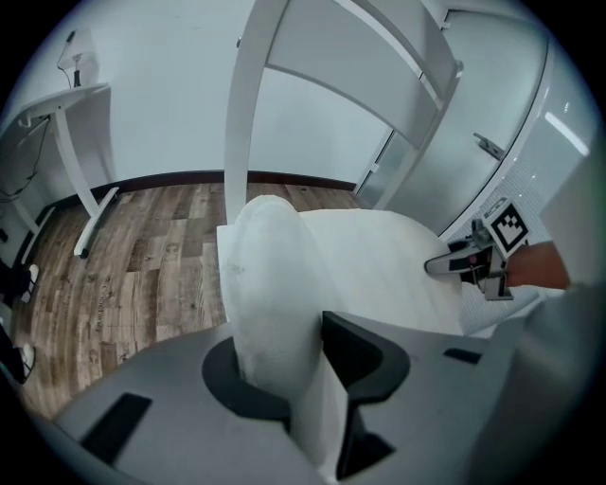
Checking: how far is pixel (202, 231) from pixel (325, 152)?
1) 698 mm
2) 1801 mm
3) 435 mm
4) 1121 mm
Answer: 4)
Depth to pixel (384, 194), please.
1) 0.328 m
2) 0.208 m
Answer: 1)
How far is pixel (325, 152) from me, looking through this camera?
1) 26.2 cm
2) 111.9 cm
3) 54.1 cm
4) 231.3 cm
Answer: 2)
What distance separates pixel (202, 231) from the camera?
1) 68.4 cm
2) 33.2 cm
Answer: 1)
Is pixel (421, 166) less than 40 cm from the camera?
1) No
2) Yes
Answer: 1)
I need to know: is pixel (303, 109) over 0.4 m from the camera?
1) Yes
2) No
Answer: 1)
